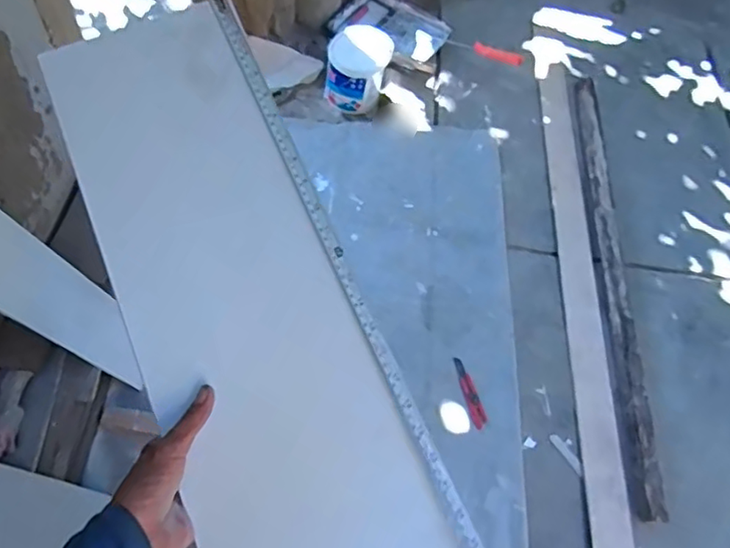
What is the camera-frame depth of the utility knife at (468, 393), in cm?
141.0
